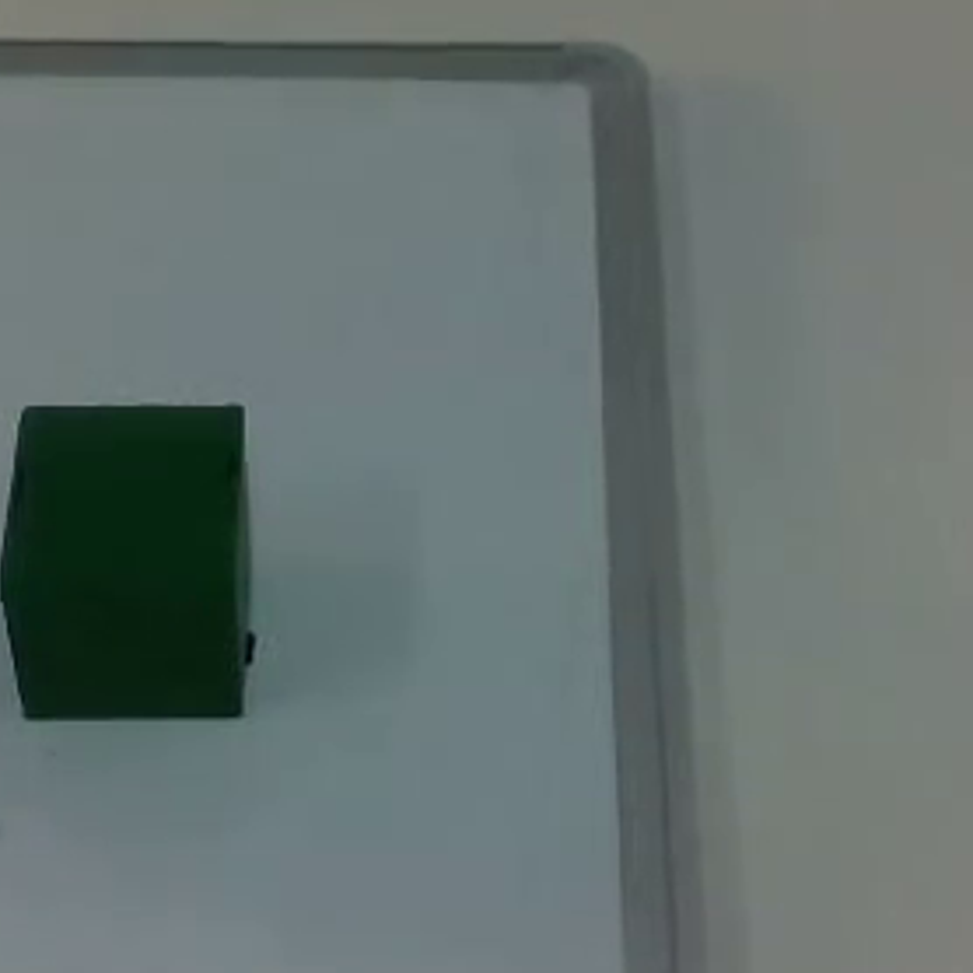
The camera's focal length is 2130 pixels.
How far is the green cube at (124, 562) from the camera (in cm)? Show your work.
Actual size: about 6.8 cm
Endpoints: (124, 407), (124, 715)
Size in pixels = 715 - 407 = 308 px
Depth = focal length * actual size / size in pixels = 2130 * 6.8 / 308 = 47.0 cm
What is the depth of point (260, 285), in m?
0.57
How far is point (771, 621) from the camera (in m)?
0.49
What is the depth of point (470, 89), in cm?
62.0
